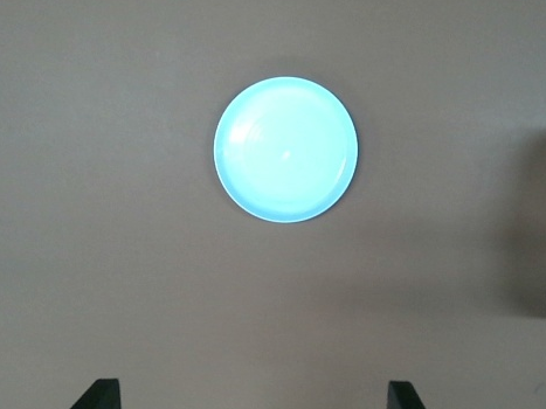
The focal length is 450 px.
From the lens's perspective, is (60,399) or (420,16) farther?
(60,399)

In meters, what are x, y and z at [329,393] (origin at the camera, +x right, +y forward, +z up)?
(0.082, 0.640, -0.275)

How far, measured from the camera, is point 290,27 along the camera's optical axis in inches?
23.68

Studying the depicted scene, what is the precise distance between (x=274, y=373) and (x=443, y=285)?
0.890ft

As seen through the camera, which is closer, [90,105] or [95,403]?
[95,403]

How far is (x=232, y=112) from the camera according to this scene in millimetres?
605

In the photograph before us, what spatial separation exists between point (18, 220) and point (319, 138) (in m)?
0.436

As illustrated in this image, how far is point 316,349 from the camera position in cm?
63.5

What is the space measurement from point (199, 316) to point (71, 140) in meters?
0.299

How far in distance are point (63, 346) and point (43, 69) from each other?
39.0 centimetres

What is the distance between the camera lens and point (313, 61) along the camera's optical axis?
0.603 meters

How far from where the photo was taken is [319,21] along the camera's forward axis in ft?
1.965

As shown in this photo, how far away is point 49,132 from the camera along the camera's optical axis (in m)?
0.628

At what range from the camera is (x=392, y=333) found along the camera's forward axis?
0.628 m

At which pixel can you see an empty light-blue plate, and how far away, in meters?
[285, 147], 0.608 meters

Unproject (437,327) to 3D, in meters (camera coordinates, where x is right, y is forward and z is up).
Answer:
(0.233, 0.624, -0.174)

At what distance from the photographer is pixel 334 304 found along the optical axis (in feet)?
2.063

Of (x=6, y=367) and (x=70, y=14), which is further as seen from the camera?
(x=6, y=367)
